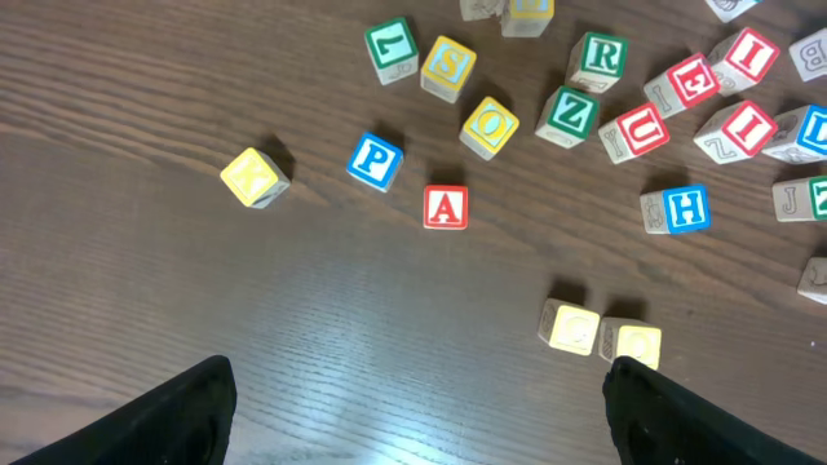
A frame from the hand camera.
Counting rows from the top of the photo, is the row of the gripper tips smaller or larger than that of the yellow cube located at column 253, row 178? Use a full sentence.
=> The row number is larger for the gripper tips.
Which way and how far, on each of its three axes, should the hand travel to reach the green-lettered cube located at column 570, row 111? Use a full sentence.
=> Relative to the gripper's fingertips, the green-lettered cube located at column 570, row 111 is positioned 10.6 cm to the right, 2.0 cm up and 22.5 cm forward.
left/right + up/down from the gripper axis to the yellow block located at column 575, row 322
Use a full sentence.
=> The sideways and vertical offset from the gripper's axis to the yellow block located at column 575, row 322 is 11.0 cm to the right and 11.0 cm down.
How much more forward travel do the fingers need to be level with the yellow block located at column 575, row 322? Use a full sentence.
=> The gripper's remaining advance to be level with the yellow block located at column 575, row 322 is 16.1 cm.
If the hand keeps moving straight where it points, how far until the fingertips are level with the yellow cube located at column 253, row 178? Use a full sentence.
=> Ignoring sideways offset, the yellow cube located at column 253, row 178 is ahead of the fingertips along the tool axis by 20.2 cm.
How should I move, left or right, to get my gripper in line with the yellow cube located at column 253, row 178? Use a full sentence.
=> The yellow cube located at column 253, row 178 is positioned to the gripper's left.
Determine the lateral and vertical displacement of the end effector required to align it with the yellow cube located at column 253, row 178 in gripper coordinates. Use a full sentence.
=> In the gripper's frame, pointing the fingers straight at the yellow cube located at column 253, row 178 calls for a shift of 11.1 cm to the left and 2.1 cm down.
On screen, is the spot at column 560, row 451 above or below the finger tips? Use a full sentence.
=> The spot at column 560, row 451 appears below the finger tips in the image.
